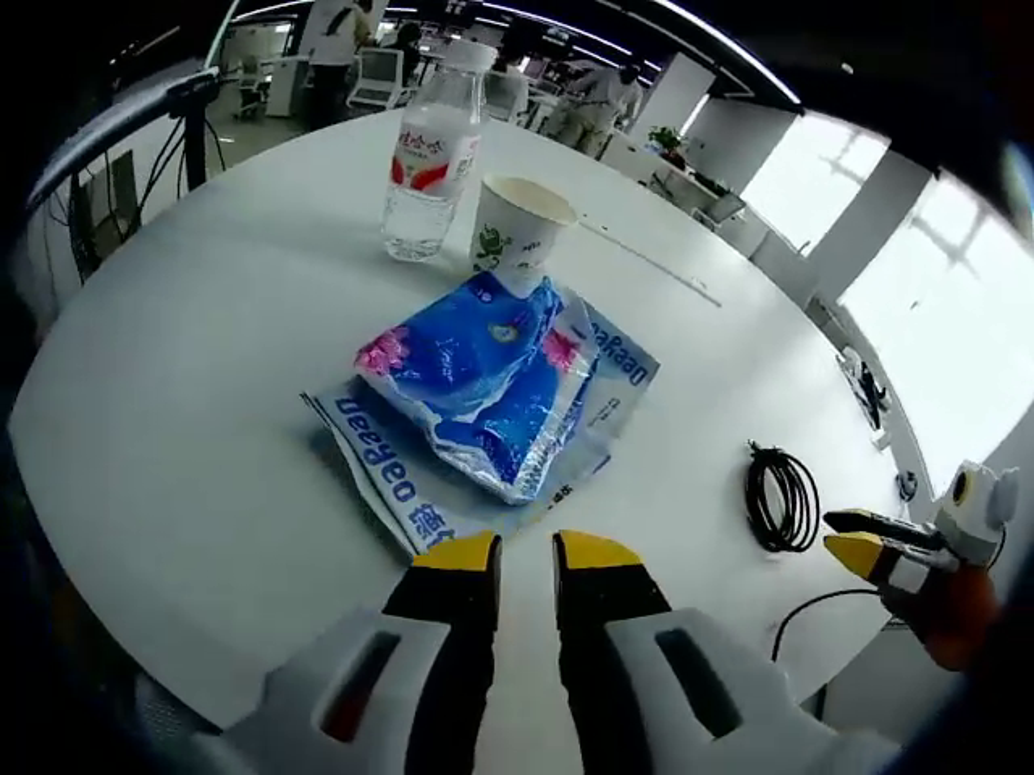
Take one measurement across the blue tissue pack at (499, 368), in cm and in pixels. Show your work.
True size ≈ 11.1 cm
Edge pixels: (436, 302), (568, 439)
Size in pixels = √((568 - 436)² + (439 - 302)²) = 190 px
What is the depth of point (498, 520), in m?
0.153
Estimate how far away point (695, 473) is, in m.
0.235
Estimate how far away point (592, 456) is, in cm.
19.4
